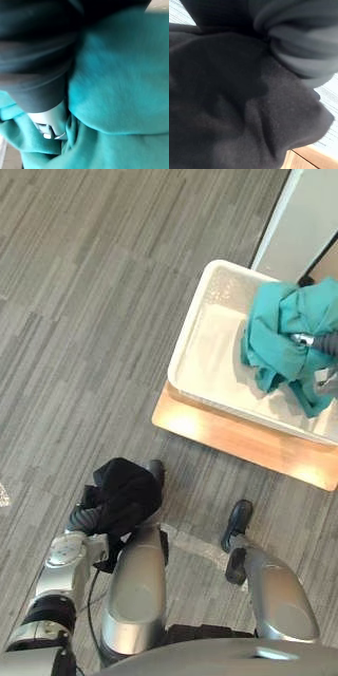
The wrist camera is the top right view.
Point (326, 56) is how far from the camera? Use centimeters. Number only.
6.9
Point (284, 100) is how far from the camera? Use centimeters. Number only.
7.9
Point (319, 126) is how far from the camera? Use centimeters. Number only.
7.9
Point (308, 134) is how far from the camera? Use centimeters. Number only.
7.8
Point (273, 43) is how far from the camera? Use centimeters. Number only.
7.5
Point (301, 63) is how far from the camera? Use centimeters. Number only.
7.6
